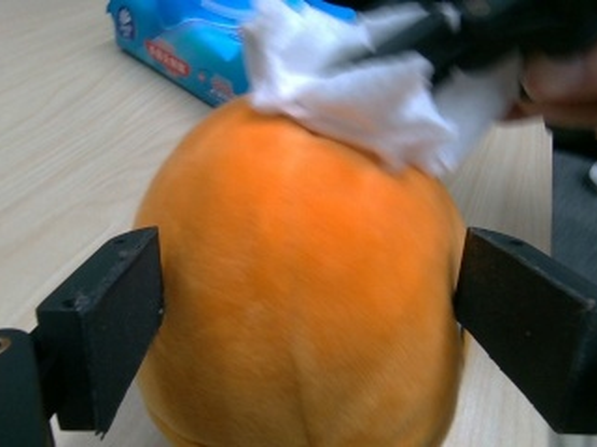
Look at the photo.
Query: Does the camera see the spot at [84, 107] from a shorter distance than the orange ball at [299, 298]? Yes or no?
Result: no
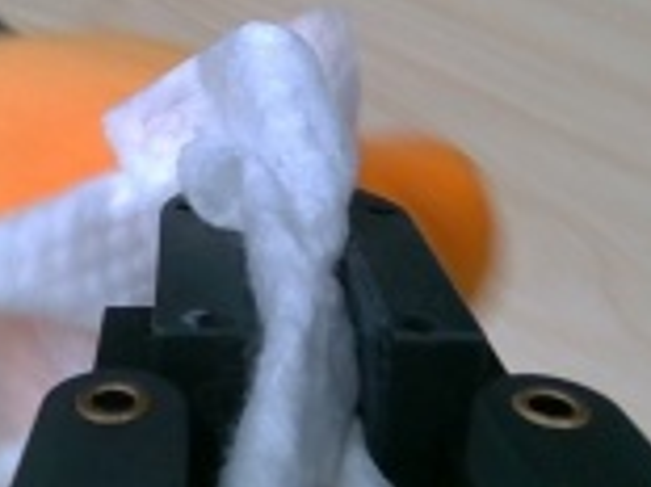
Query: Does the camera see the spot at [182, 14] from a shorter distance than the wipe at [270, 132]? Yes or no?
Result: no
